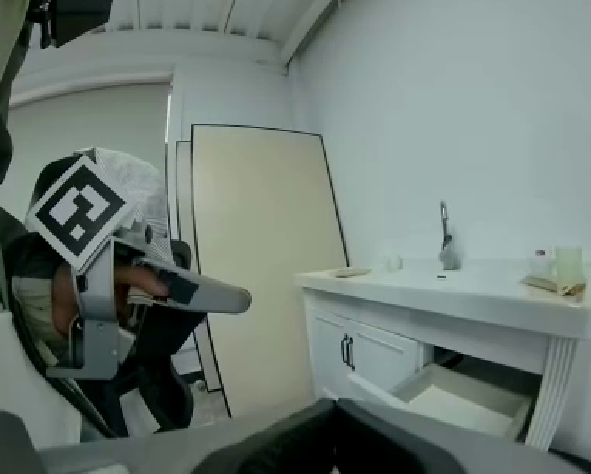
Query: closer one? the doors seen at x=351, y=352 / the open drawer seen at x=466, y=402
Result: the open drawer
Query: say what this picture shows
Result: A wide-angle view of a white room with a vanity and sink on the right, big panels leaning on the wall, and a hand holding a gripper device with a square black-and-white marker on the left.
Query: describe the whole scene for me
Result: It's a plain white room seen through a wide-angle camera, with a white vanity on the right that has a faucet, a few small items on top and a drawer pulled out. Large beige panels with dark edges lean against the wall in the middle. On the left, a hand holds a grey device with a black-and-white square marker on it, and dark gripper parts show along the bottom edge.
Query: Work out how far point x=517, y=362 is from the open drawer seen at x=466, y=402.
Result: 15.9 centimetres
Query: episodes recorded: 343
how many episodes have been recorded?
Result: 343 episodes
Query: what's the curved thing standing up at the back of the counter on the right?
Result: It's a metal faucet.
